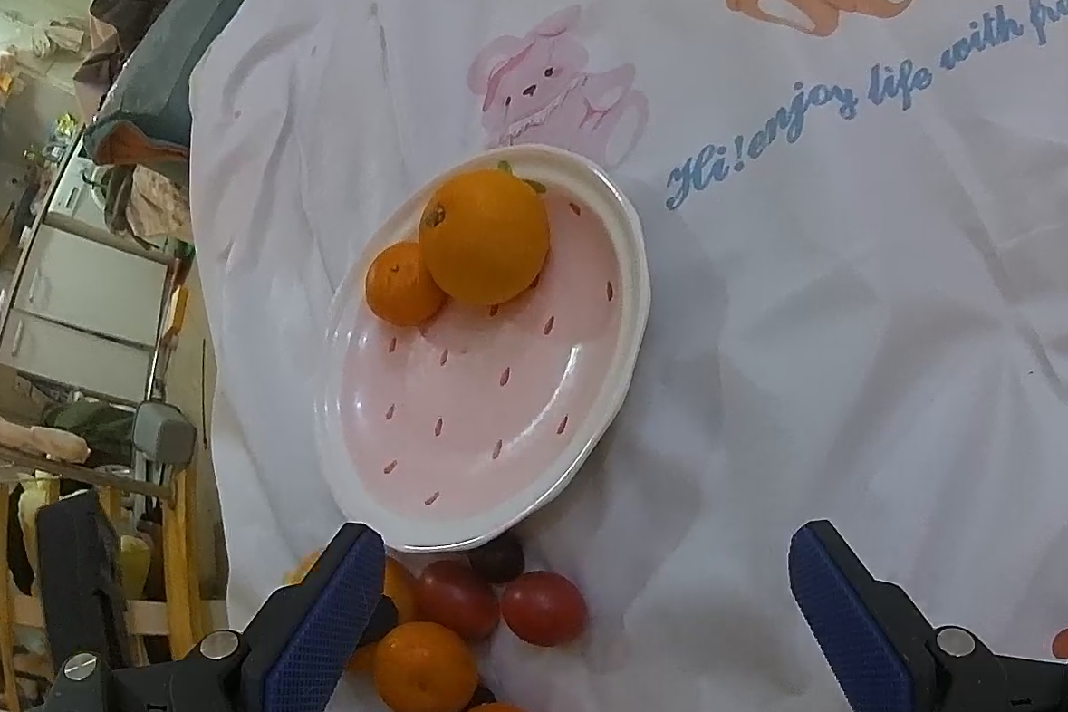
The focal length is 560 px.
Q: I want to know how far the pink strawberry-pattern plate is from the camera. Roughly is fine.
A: Roughly 261 mm from the viewpoint.
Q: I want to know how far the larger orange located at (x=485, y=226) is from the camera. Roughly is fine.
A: Roughly 225 mm from the viewpoint.
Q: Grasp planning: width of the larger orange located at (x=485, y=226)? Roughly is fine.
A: About 58 mm.
